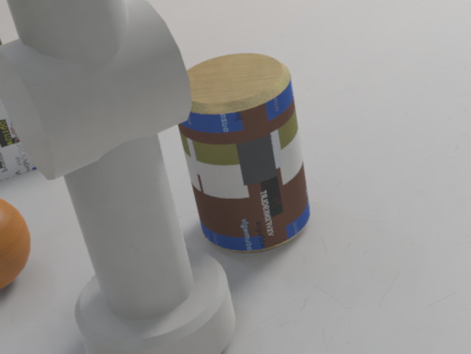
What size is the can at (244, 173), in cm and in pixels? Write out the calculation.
Real size ≈ 12.6 cm
Opposite edges: (227, 54), (256, 251)
Size in the image = √((256 − 227)² + (251 − 54)²) = 199 px
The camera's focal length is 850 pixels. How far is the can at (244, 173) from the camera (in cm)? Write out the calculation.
Depth = focal length × real size / size in the image = 850 × 12.6 / 199 = 53.8 cm
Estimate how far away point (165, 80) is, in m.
0.392
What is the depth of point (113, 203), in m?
0.415
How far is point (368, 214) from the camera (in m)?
0.561
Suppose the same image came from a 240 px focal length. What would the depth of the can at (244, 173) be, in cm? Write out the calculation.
Depth = focal length × real size / size in the image = 240 × 12.6 / 199 = 15.2 cm
